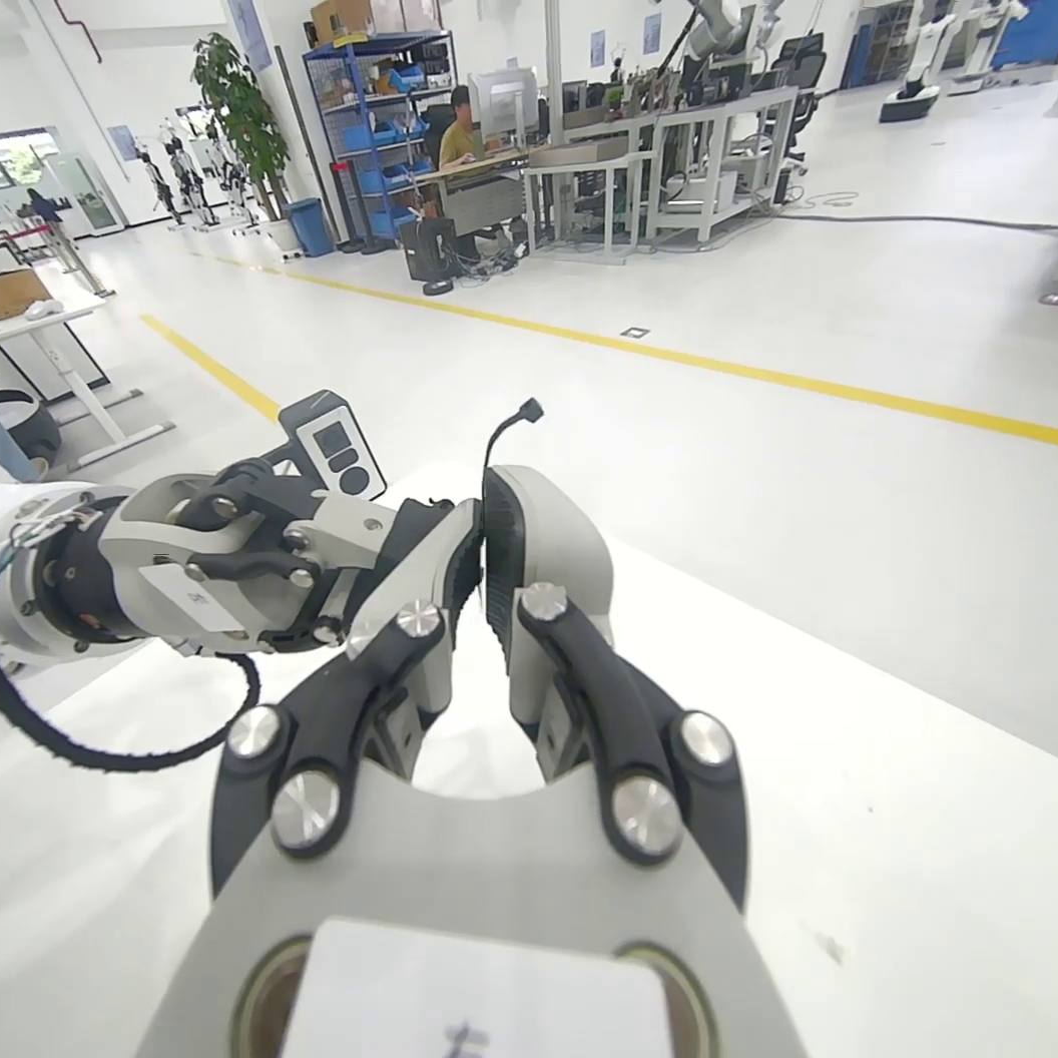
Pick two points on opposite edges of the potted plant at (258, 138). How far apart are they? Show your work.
Physical size ≈ 49.0 cm
Opposite edges: (234, 151), (278, 128)
Apparent size = √((278 - 234)² + (151 - 128)²) = 50 px
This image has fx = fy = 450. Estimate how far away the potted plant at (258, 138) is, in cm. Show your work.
Depth = focal length × physical size / apparent size = 450 × 49.0 / 50 = 441.0 cm
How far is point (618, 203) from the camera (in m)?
3.472
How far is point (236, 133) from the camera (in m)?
4.260
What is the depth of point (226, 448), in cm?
217.1
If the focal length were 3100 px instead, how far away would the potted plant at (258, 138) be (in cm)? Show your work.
Depth = focal length × physical size / apparent size = 3100 × 49.0 / 50 = 3038.0 cm
